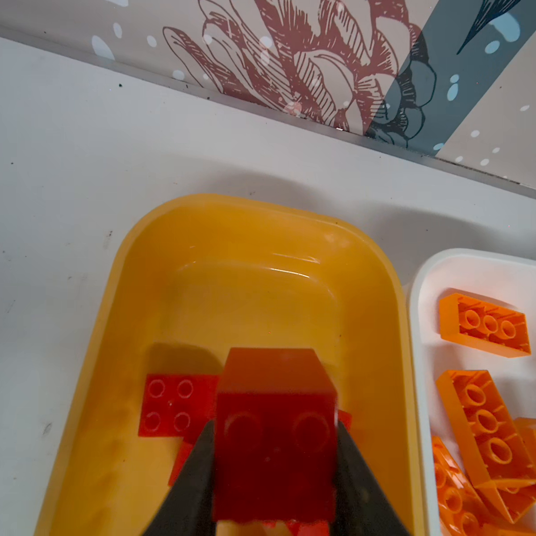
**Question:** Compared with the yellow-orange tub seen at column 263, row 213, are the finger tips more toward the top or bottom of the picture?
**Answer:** bottom

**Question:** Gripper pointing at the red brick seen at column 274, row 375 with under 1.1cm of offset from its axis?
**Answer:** no

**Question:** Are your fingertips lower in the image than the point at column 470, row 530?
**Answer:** no

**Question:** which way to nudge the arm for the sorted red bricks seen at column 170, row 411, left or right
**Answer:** left

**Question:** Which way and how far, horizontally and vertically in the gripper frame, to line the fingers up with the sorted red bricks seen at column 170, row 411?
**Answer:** 5.7cm left / 6.0cm down

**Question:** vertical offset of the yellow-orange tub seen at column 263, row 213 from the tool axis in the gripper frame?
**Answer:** 3.0cm up

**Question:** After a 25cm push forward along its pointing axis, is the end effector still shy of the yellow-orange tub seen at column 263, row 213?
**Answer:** no

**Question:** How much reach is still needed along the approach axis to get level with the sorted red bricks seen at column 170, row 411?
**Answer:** ~5.6cm

